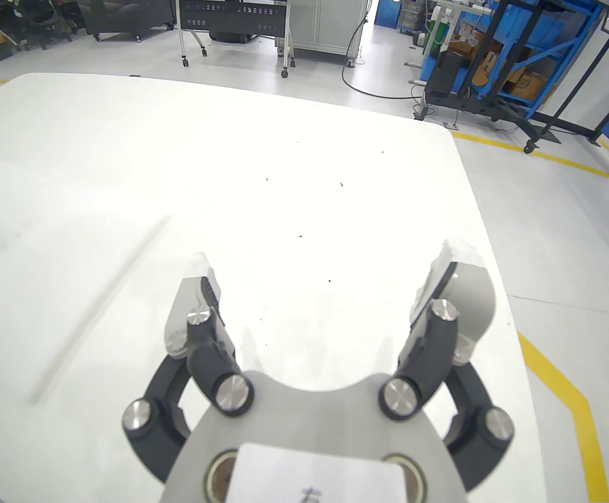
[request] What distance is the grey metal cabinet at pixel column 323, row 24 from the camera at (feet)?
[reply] 7 feet
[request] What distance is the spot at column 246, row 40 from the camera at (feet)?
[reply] 8 feet
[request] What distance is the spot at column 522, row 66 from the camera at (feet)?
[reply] 6 feet
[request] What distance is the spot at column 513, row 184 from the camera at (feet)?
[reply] 4 feet
